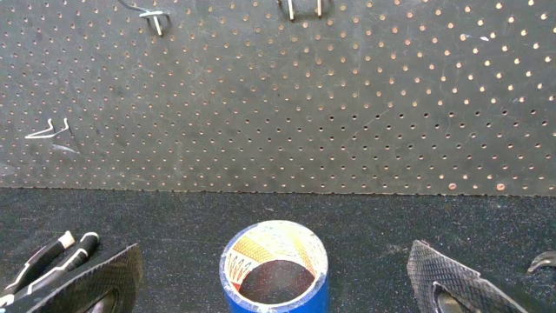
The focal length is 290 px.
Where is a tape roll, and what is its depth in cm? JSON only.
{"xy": [274, 242], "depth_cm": 27.4}
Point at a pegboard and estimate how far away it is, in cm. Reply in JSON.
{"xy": [383, 96], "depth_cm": 30.7}
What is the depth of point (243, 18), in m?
0.300
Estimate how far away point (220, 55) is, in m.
0.322
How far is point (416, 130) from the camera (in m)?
0.316
